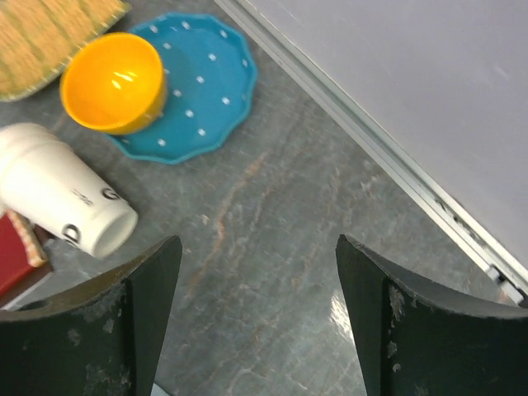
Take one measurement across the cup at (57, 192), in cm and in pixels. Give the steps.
True size: about 7.6 cm
Endpoints: (35, 223), (81, 160)
Size in pixels = sqrt((81 - 35)^2 + (223 - 160)^2) = 78 px
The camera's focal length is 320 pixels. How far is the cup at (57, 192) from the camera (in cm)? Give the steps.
Distance = focal length * true size / size in pixels = 320 * 7.6 / 78 = 31.2 cm
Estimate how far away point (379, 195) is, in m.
0.340
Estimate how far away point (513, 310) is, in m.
0.066
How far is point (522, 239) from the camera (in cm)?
31.9
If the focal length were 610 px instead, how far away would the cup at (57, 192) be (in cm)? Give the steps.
Distance = focal length * true size / size in pixels = 610 * 7.6 / 78 = 59.4 cm
